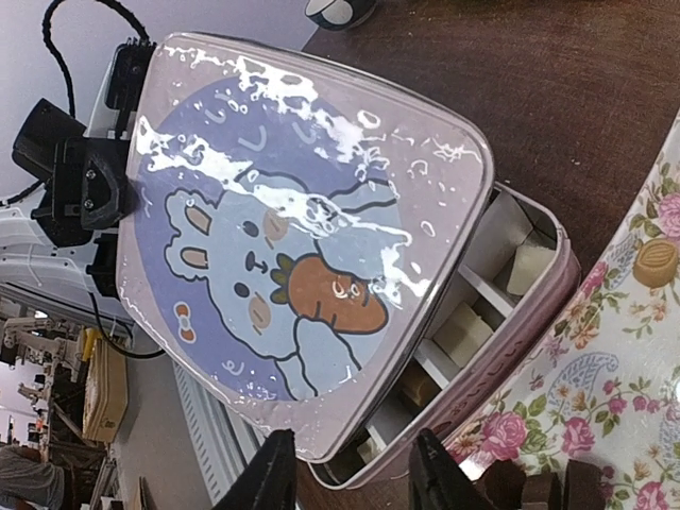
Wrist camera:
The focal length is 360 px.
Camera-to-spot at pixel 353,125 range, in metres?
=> 0.128 m
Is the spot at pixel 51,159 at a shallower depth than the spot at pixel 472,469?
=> no
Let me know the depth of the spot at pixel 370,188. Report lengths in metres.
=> 0.133 m
